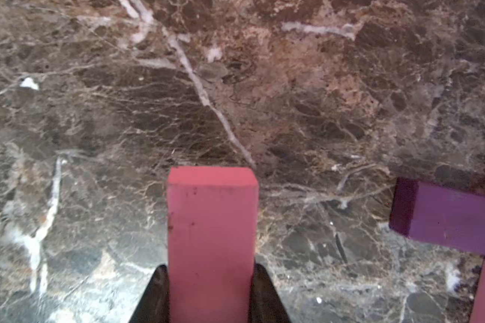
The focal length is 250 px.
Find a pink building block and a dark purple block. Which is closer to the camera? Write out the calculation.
Pink building block: pixel (211, 213), depth ≈ 8.2 cm
Dark purple block: pixel (457, 220), depth ≈ 13.3 cm
Compare the depths: 8.2 < 13.3
Closer: pink building block
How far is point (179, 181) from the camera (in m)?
0.08
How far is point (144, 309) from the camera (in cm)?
7.1
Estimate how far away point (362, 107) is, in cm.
14.4
